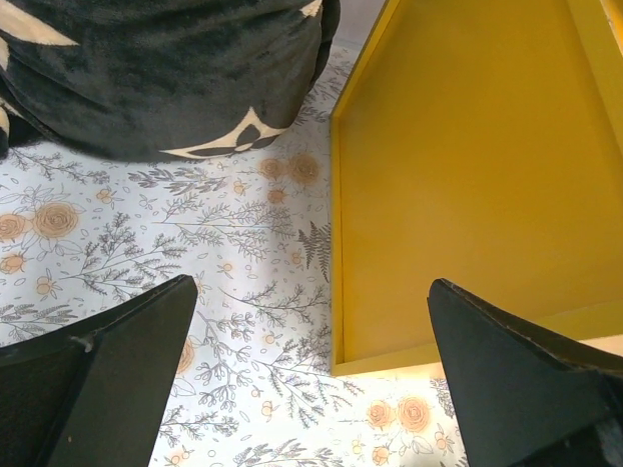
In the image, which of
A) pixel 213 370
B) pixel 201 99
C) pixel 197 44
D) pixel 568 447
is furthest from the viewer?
pixel 213 370

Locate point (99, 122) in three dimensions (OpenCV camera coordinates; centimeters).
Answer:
(-20.1, -10.5, 37.0)

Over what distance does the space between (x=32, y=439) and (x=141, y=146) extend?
0.377m

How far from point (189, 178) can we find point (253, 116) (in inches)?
4.42

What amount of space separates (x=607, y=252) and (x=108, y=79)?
0.355m

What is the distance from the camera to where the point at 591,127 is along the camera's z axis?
15.5 centimetres

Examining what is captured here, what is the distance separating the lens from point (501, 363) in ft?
0.292

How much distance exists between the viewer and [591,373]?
0.060 metres

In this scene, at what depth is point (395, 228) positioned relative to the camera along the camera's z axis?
0.318 metres

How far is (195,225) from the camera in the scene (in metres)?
0.433

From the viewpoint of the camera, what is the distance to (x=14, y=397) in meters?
0.064

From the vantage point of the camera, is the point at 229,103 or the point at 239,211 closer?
the point at 229,103

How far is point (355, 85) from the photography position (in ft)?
1.577

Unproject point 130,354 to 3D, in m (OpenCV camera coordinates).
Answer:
(-0.047, 0.032, 0.101)

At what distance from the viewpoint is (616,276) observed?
0.137m

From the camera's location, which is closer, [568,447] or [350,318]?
[568,447]

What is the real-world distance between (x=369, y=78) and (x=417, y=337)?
11.77 inches

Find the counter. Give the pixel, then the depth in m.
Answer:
[475,181], 0.227 m
